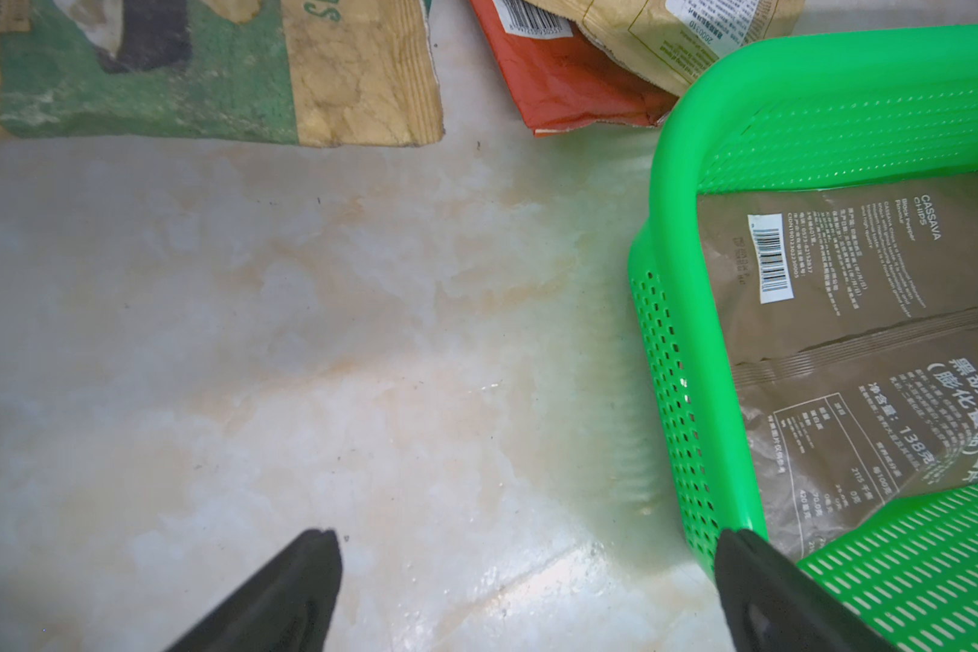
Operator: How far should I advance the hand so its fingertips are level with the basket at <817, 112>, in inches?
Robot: 5.1 in more.
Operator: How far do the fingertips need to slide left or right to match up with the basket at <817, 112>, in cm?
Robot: About 13.1 cm to the right.
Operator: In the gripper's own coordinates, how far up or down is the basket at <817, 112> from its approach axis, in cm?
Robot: Move 8.0 cm up.
